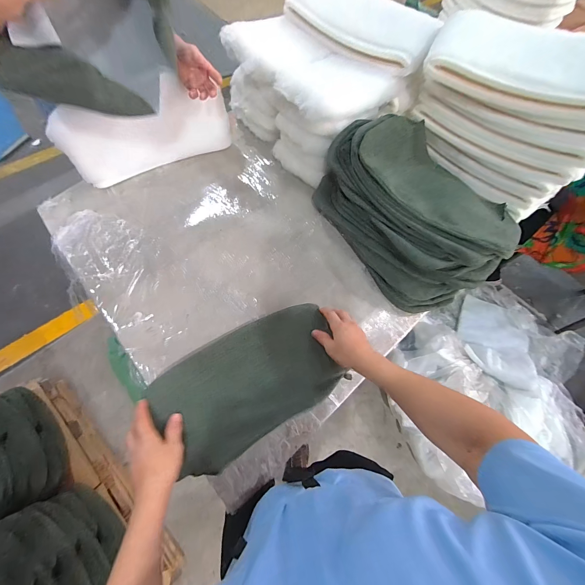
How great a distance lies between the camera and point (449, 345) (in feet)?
4.024

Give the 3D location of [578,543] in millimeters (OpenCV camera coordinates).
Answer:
(200, 176, 190)

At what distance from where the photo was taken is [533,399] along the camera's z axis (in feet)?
3.785

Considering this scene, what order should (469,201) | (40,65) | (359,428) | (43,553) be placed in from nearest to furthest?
1. (40,65)
2. (469,201)
3. (43,553)
4. (359,428)

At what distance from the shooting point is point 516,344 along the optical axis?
1.364m

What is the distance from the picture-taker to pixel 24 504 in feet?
2.822

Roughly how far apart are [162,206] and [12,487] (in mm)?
996

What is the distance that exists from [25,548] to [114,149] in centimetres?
108.4

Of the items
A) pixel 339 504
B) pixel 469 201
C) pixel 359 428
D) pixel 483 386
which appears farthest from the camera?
pixel 359 428

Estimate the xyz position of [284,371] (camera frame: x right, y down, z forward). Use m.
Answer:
(-0.016, 0.170, 0.581)

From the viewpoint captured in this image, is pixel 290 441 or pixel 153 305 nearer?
pixel 290 441

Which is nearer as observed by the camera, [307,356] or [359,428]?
[307,356]

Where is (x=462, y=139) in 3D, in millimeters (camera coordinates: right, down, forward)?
(511, -461, 815)

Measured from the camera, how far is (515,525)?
21.5 cm

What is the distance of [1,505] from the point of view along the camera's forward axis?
2.613 ft

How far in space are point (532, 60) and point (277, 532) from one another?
1115 mm

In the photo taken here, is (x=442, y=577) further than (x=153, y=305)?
No

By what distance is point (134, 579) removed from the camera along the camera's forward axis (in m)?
0.344

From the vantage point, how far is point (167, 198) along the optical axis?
0.845m

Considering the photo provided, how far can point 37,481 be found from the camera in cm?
93.1

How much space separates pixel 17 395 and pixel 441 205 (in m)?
1.648

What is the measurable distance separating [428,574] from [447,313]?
5.190 ft

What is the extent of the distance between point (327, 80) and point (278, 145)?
21.7 centimetres
